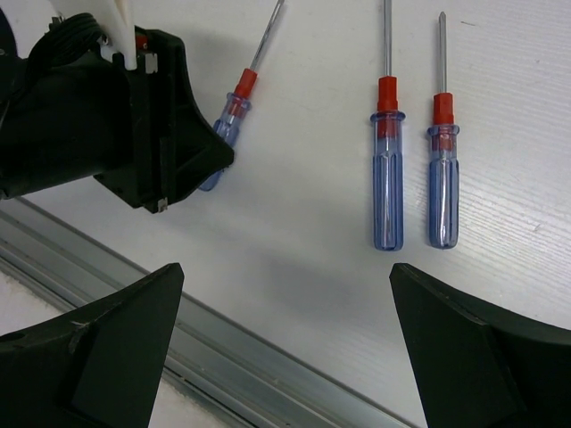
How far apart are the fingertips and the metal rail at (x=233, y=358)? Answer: Approximately 175 millimetres.
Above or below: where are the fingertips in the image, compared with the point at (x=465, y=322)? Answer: Above.
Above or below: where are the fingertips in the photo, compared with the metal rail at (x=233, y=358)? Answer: Above.
